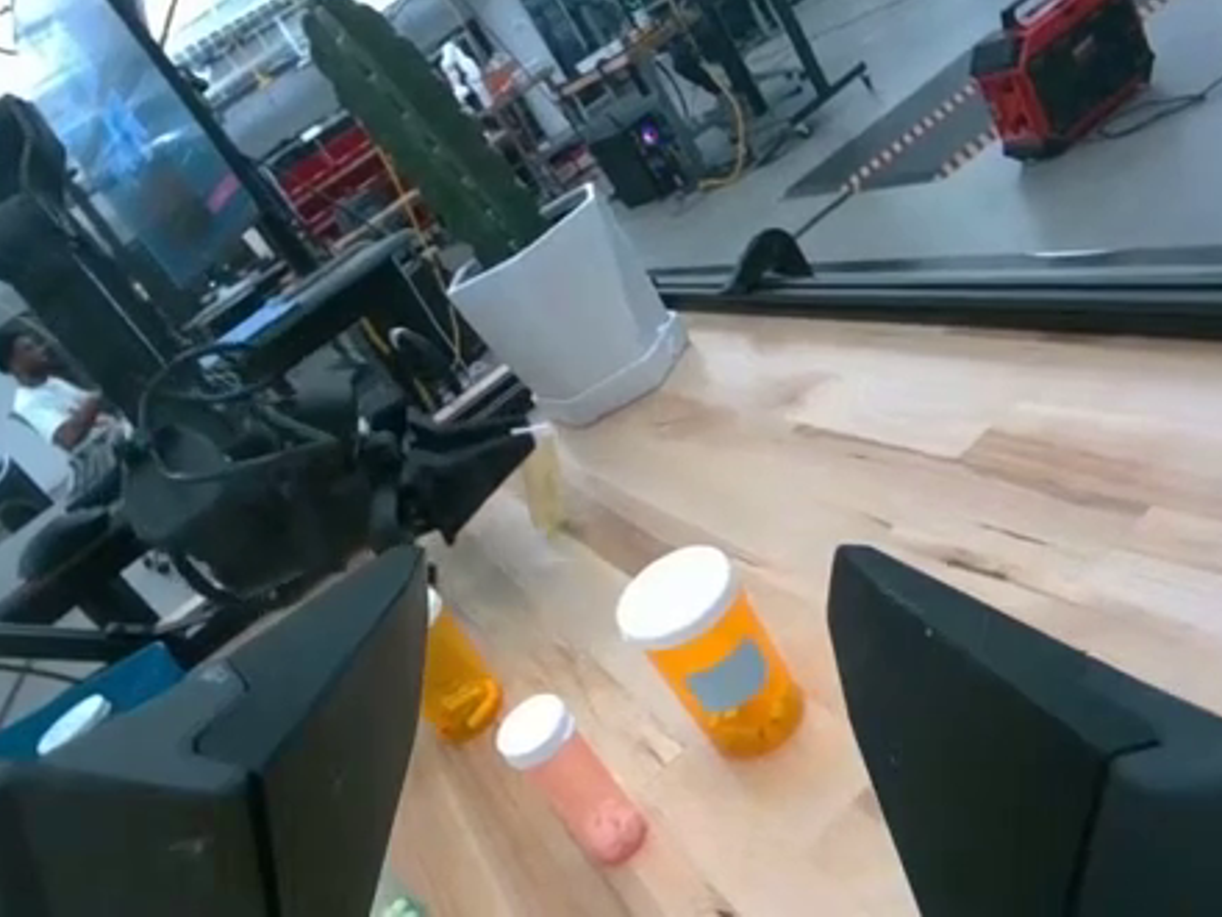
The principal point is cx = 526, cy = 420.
Q: Locate the narrow bottle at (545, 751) in 3D relative to the camera. Output x, y, z in cm, where the axes are x right, y up, z backward.
A: 0.4, -11.1, -29.7
